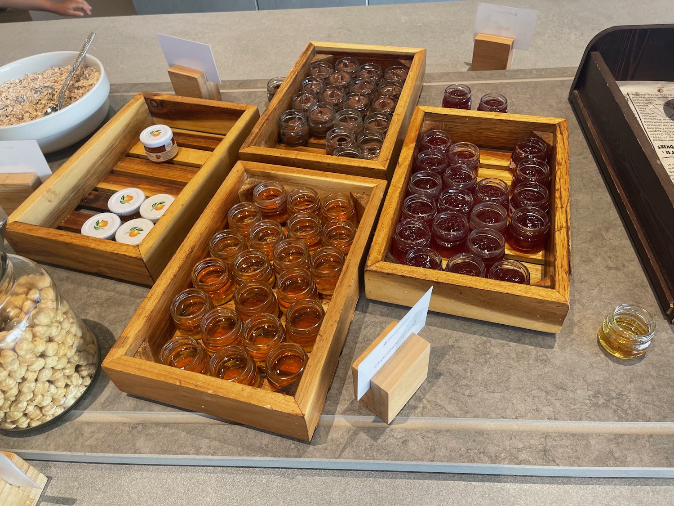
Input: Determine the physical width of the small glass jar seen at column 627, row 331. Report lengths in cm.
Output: 4.7 centimeters
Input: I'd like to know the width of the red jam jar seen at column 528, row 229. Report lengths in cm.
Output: 4.5 centimeters
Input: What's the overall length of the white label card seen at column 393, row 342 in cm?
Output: 10.8 centimeters
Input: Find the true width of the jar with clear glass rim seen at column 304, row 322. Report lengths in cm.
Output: 4.2 centimeters
